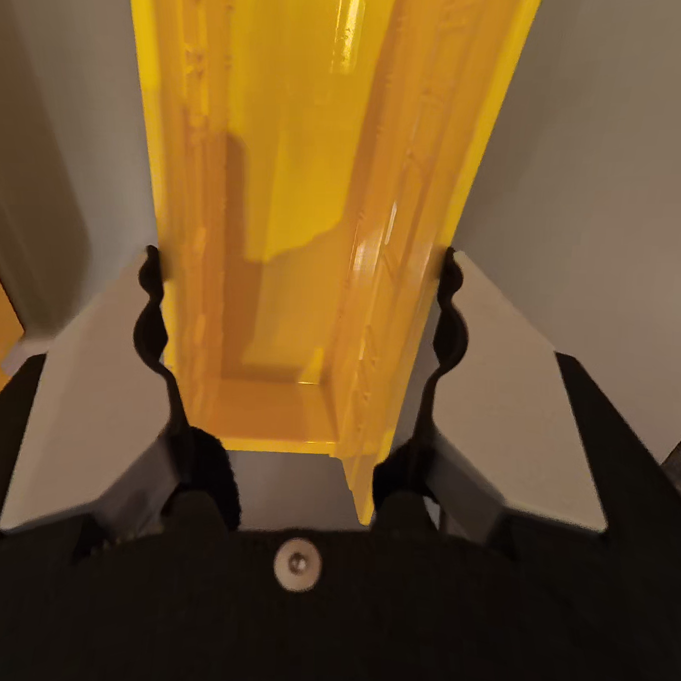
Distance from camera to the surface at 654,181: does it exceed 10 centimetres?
Yes

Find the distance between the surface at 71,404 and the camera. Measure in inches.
2.9

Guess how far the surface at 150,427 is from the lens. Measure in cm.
7.0

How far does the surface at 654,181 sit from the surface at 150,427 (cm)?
29.1

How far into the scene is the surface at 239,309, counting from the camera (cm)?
24.0

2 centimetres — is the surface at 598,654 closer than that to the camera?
No

